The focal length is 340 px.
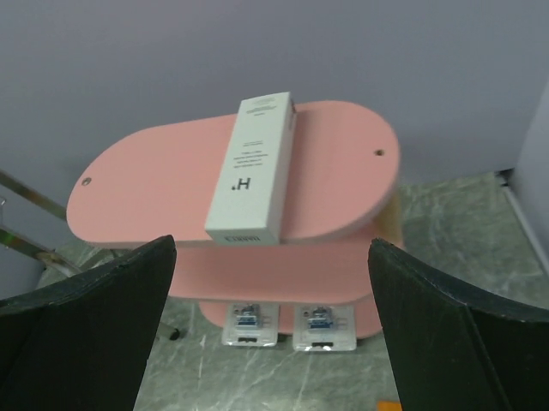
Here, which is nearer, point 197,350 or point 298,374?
point 298,374

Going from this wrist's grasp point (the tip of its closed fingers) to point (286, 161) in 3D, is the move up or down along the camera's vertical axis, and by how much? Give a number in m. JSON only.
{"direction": "up", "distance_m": 0.059}

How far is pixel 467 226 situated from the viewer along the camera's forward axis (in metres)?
0.622

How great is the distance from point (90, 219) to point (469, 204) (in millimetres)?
638

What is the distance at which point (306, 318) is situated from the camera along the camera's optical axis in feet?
1.907

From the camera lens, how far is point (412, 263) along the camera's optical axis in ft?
0.361

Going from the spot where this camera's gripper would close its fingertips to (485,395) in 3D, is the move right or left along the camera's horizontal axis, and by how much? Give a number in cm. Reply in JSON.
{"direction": "right", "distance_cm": 4.6}

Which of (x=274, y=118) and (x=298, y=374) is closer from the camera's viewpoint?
(x=274, y=118)

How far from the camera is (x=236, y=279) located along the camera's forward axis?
47.7 centimetres

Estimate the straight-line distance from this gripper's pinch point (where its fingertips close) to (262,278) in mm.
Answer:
328

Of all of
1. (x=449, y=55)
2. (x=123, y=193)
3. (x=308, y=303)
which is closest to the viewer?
(x=123, y=193)

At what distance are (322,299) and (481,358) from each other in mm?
371

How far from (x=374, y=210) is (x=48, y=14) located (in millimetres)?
497

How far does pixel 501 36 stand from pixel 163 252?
535mm

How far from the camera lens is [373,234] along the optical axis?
0.452m

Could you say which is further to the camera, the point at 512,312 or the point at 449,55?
the point at 449,55

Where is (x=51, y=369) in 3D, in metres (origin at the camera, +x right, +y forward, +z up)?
(-0.049, 0.072, -0.036)

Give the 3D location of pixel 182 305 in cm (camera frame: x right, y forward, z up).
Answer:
(-20.7, 70.6, -21.4)

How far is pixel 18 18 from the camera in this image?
45.4 cm

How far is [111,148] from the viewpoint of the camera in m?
0.460

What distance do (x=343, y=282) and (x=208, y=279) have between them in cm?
19.6

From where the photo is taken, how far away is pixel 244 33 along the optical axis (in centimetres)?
46.4

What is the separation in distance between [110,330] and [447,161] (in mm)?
687

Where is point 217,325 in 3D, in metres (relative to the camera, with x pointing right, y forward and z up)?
(-0.118, 0.627, -0.228)

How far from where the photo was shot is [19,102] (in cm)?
56.1

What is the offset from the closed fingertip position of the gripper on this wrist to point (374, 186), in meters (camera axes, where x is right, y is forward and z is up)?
(0.088, 0.147, 0.034)

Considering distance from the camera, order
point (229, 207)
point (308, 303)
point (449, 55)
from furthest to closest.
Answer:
point (449, 55)
point (308, 303)
point (229, 207)
